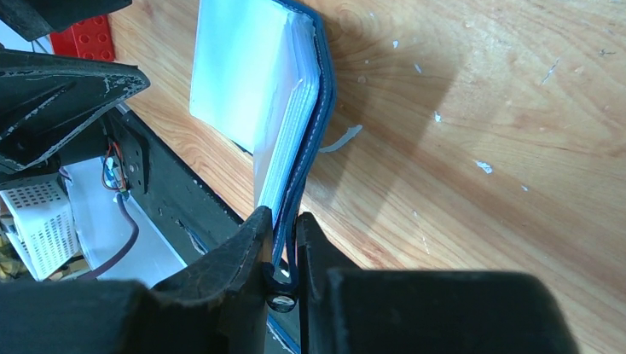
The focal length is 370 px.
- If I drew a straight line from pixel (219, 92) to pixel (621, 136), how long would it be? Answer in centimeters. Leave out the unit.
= 19.7
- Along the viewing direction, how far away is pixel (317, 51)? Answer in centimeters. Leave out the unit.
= 14.3
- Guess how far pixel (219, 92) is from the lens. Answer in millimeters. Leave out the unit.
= 230
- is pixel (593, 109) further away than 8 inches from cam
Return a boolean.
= False
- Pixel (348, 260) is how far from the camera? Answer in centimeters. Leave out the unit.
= 9.2
